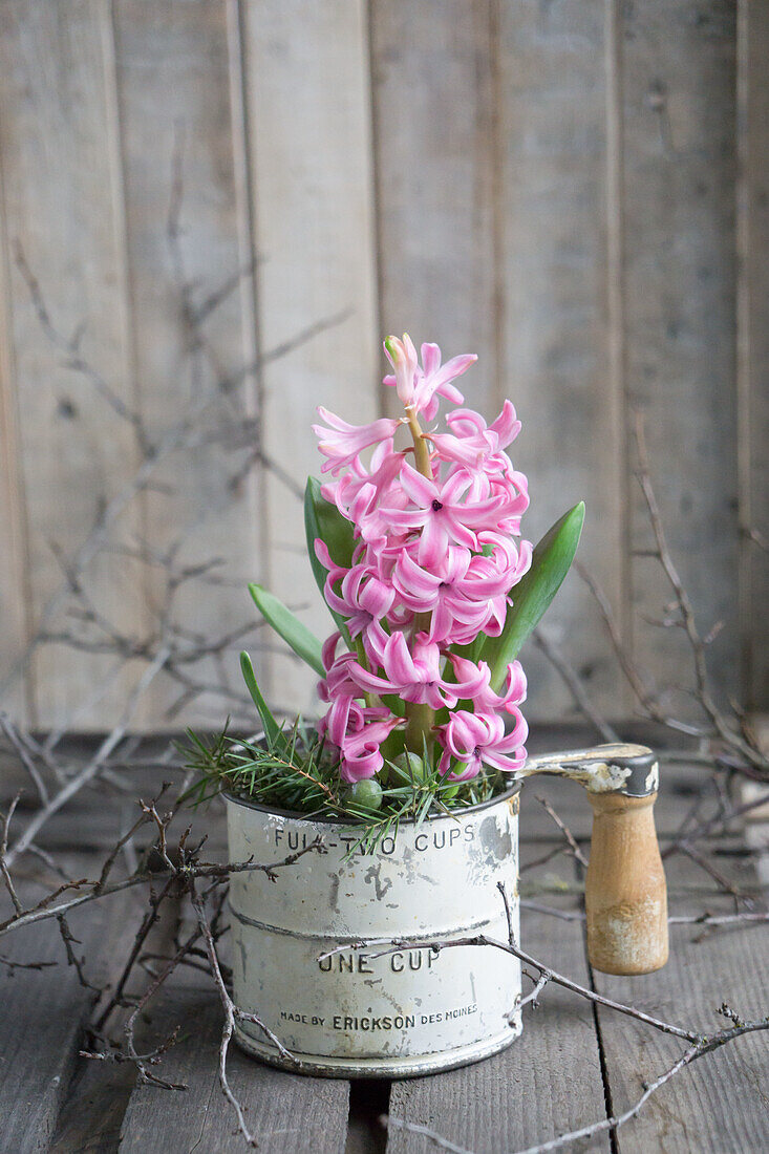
What's the z-distance of the green leaf located at (534, 593) from the camera? (Unit: millimeters) Use a full sentence. -> The picture puts the green leaf located at (534, 593) at a depth of 578 mm.
Between the green leaf located at (534, 593) and point (404, 917), what's the distance? (Unit: millimeters) Use a full sentence. -> The segment joining the green leaf located at (534, 593) and point (404, 917) has a length of 116 mm.
Does the hyacinth bud located at (403, 366) lie beyond 1000 mm of the camera? -> no
How far does the hyacinth bud located at (403, 366) sit from the pink hyacinth located at (422, 578)? (Unit: millimeters) Use a full sentence. -> From the pink hyacinth located at (422, 578) to the hyacinth bud located at (403, 366) it is 69 mm.
Camera distance of the wooden handle located at (624, 888)? (Unit: millimeters) Use a full sentence. -> From where the picture was taken, the wooden handle located at (624, 888) is about 597 mm away.
Please tell me the depth of the white painted tin located at (379, 915) as seen from the camera. (Unit: millimeters) Use a full sentence. -> The z-distance from the camera to the white painted tin located at (379, 915) is 562 mm.
Find the distance between the pink hyacinth located at (422, 578) and the camera. (Unit: millimeters) Use a full sentence. -> From where the picture was taken, the pink hyacinth located at (422, 578) is about 539 mm away.
